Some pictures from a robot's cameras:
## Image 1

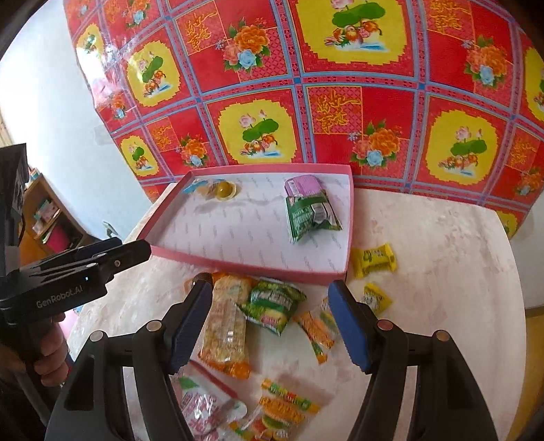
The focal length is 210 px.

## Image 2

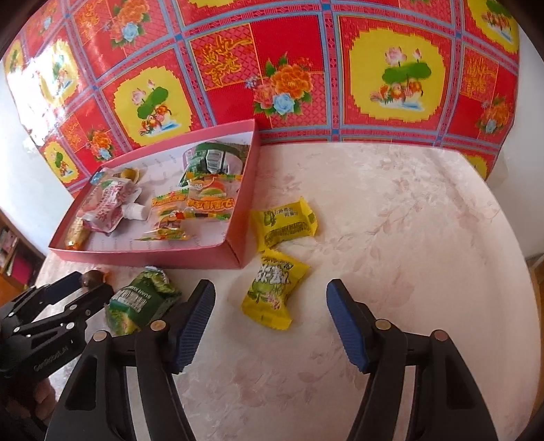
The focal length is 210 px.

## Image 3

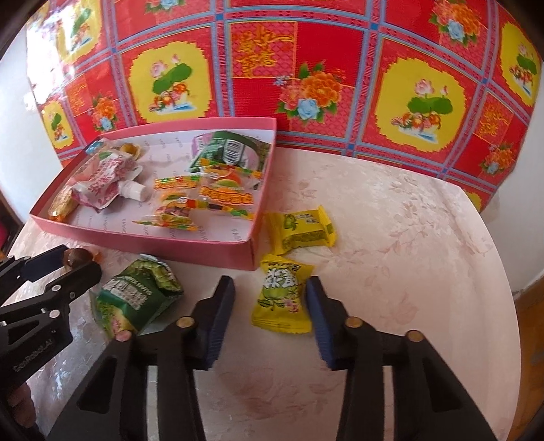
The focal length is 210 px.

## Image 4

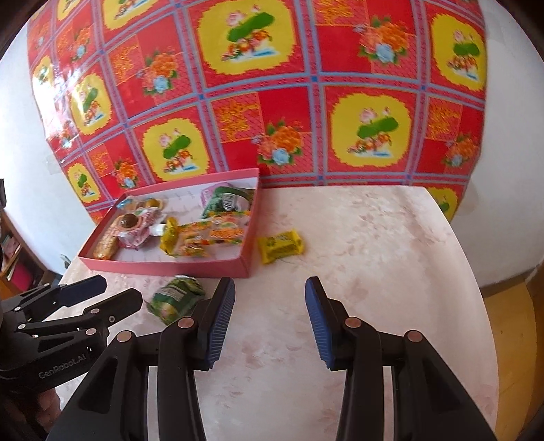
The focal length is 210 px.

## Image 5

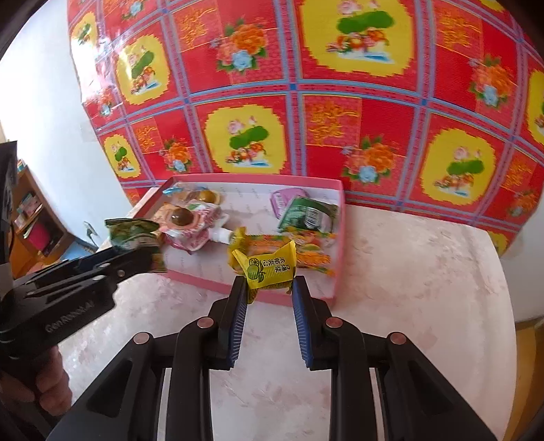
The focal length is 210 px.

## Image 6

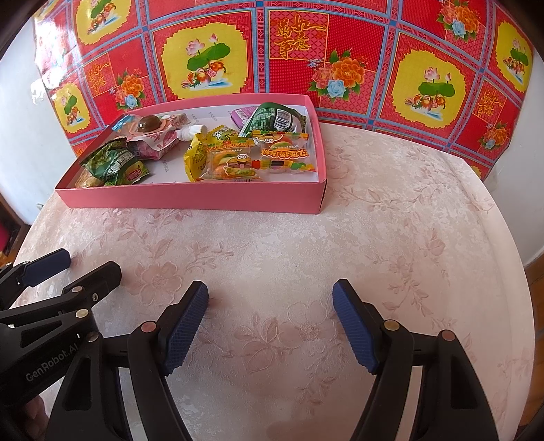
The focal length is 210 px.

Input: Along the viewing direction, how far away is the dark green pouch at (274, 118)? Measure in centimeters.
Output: Approx. 18 cm.
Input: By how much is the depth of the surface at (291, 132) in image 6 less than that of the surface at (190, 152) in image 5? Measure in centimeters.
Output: 12 cm.
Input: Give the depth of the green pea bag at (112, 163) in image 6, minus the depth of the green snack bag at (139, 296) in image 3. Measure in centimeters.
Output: 7 cm.
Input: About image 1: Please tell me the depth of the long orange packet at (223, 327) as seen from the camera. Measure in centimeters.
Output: Approx. 17 cm.
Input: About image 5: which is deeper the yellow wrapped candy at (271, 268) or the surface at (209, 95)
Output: The surface at (209, 95).
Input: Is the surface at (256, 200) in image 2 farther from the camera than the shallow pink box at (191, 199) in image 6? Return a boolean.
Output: True
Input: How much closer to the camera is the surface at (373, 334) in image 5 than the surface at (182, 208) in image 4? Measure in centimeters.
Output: 16 cm.
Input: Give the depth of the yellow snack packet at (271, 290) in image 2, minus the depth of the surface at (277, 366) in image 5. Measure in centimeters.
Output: -3 cm.
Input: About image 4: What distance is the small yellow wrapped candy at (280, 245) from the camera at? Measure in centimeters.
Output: Approx. 21 cm.
